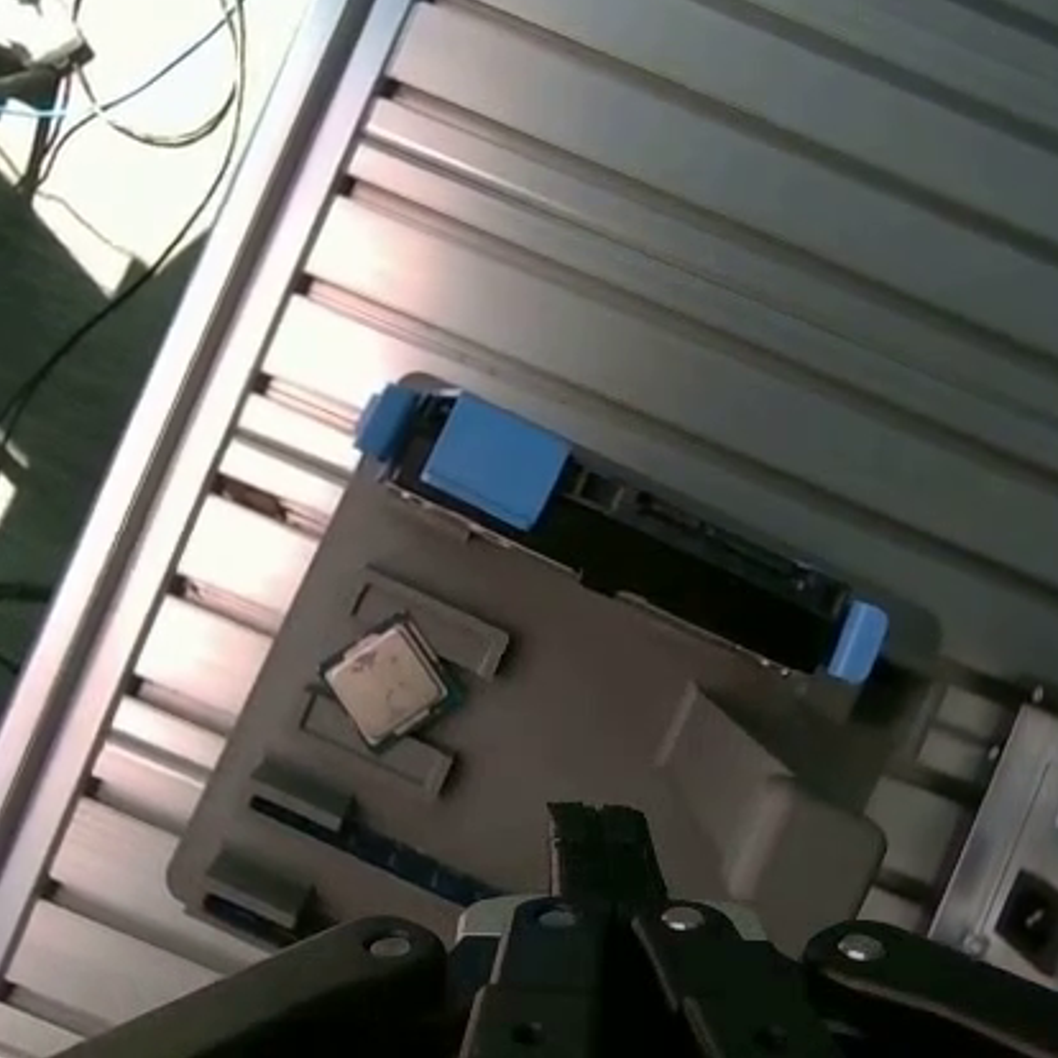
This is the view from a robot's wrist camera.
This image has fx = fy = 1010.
Suppose the loose processor chip at (382,681) and the disk switched positions. On which side of the disk would the loose processor chip at (382,681) then be, right or left? Answer: Right
If the image were flipped only top to bottom, which side of the loose processor chip at (382,681) would the disk be on, left or right? Answer: Right
A robot ignoring depth compares the image sizes of the disk and the loose processor chip at (382,681). Would it overestimate or underestimate the true size of the loose processor chip at (382,681) relative to the disk? Answer: Underestimate
Suppose the loose processor chip at (382,681) and the disk were shifted, keeping their distances from the camera, so it looked straight through both. Which would be at the back, the loose processor chip at (382,681) or the disk? Answer: The loose processor chip
